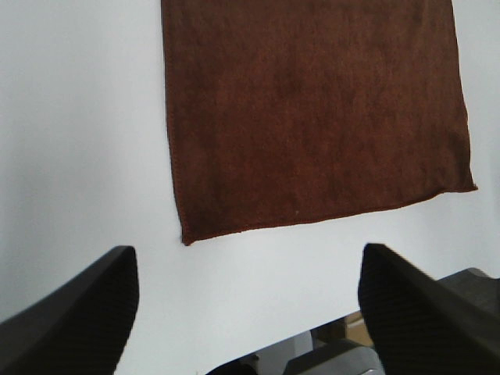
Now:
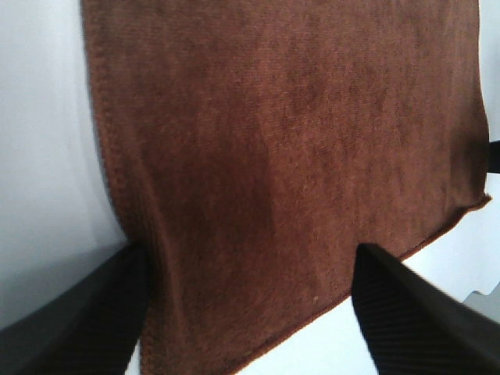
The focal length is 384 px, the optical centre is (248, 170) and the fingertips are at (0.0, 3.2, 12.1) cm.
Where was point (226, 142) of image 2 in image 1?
[234, 107]
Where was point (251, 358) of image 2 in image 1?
[248, 228]
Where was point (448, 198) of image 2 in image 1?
[430, 177]
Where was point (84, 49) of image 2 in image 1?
[164, 59]
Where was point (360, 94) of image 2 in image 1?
[331, 91]
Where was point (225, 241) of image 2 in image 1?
[233, 159]
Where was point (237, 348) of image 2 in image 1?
[239, 220]
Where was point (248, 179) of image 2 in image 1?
[247, 129]
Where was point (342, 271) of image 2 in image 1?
[319, 202]
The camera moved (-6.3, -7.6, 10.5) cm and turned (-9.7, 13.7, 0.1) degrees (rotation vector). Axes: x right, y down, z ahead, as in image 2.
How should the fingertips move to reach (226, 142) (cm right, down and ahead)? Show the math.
Match in image 1: (234, 107)
Lens distortion: small
Without the rotation = (234, 107) rotated by (9.7, -13.7, -0.1) degrees = (136, 33)
Shift in y = 33 − 142 = -109 px
Pixels from centre = 33 − 170 = -137 px
Depth = (focal length × move down − pixels from centre × move ahead) / shift = (384 × (-7.6) − (-137) × 10.5) / (-109) = (-2918.4 − (-1438.5)) / (-109) = -1479.9 / (-109) = 13.6 cm
Right of the camera = (x − centre x) × depth / focal length = (226 − 248) × 13.6 / 384 = -0.8 cm
Down from the camera = (y − centre y) × depth / focal length = (142 − 170) × 13.6 / 384 = -1.0 cm
Offset = (right, down, depth) − fingertips = (-0.8, -1.0, 13.6) − (0.0, 3.2, 12.1) = (-0.8, -4.2, 1.5) cm
Would the fingertips close on that exact spot? no
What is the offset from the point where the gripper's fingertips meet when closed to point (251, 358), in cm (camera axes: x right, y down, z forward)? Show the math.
Match in image 1: (248, 228)
Lens distortion: small
Without the rotation = (248, 228) rotated by (9.7, -13.7, -0.1) degrees = (155, 163)
Shift in y = 163 − 358 = -195 px
Pixels from centre = 163 − 170 = -7 px
Depth = (focal length × move down − pixels from centre × move ahead) / shift = (384 × (-7.6) − (-7) × 10.5) / (-195) = (-2918.4 − (-73.5)) / (-195) = -2844.9 / (-195) = 14.6 cm
Right of the camera = (x − centre x) × depth / focal length = (251 − 248) × 14.6 / 384 = 0.1 cm
Down from the camera = (y − centre y) × depth / focal length = (358 − 170) × 14.6 / 384 = 7.1 cm
Offset = (right, down, depth) − fingertips = (0.1, 7.1, 14.6) − (0.0, 3.2, 12.1) = (0.1, 3.9, 2.5) cm
Would the fingertips close on that exact spot? no
